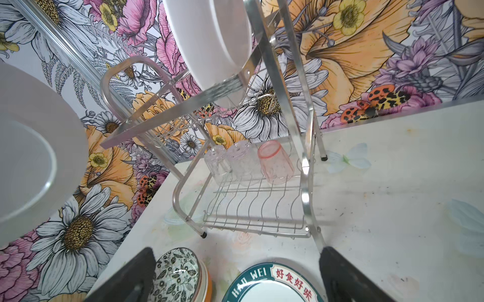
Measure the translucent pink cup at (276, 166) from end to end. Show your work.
Physical size ≈ 9.8 cm
Edges: (265, 142), (284, 182)
Apparent size = sqrt((284 - 265)^2 + (182 - 142)^2) = 44 px
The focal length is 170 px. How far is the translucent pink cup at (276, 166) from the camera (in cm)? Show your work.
Depth = focal length * physical size / apparent size = 170 * 9.8 / 44 = 37.9 cm
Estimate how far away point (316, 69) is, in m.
0.451
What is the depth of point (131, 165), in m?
0.794
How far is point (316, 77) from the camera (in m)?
0.464
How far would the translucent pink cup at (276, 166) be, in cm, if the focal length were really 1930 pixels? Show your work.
Depth = focal length * physical size / apparent size = 1930 * 9.8 / 44 = 429.9 cm
